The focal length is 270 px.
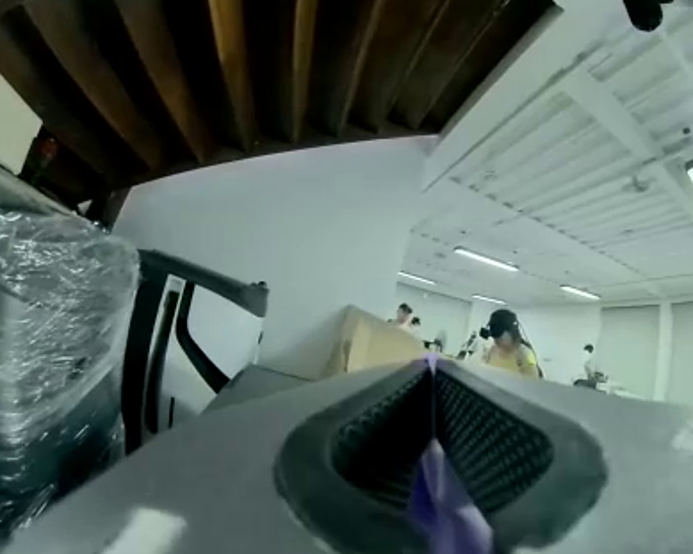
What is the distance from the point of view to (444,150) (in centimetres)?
163.4

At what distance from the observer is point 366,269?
163.0cm

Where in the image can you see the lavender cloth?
(453, 535)

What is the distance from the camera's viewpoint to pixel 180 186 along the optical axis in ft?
4.63

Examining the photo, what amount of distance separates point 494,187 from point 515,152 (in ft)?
1.84

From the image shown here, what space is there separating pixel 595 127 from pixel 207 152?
2.38m

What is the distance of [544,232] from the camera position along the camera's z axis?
7.999 ft

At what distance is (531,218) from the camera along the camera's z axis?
228.3cm

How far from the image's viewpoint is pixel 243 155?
1.46 m

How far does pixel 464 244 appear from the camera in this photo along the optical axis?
3.46 m

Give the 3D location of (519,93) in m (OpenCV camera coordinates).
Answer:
(0.835, -0.930, 0.959)

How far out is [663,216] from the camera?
4.534 ft

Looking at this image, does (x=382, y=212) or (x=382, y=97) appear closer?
(x=382, y=97)

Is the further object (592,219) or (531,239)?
(531,239)

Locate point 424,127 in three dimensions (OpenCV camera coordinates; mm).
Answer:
(499, -1029, 1599)

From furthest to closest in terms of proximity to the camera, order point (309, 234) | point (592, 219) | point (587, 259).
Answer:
point (587, 259)
point (592, 219)
point (309, 234)

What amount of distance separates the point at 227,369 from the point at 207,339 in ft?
0.44

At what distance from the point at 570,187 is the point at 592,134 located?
680mm
